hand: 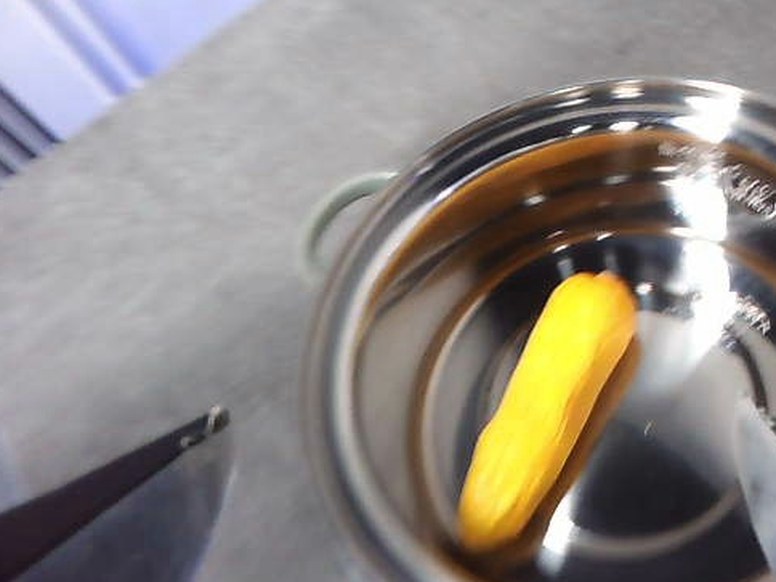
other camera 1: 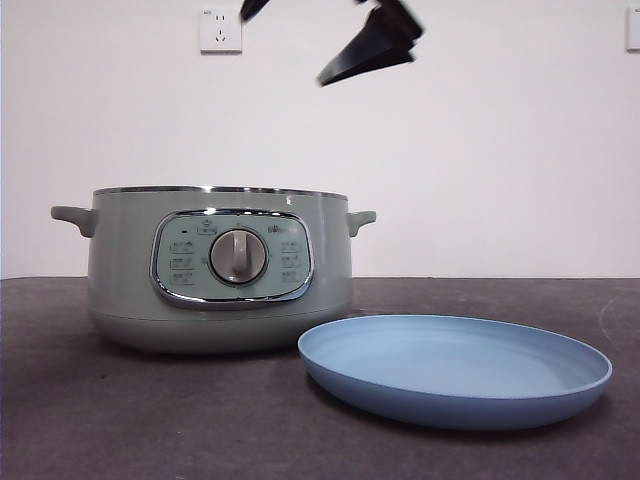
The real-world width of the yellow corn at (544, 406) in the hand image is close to 0.04 m.
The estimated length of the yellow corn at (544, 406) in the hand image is 0.13 m.
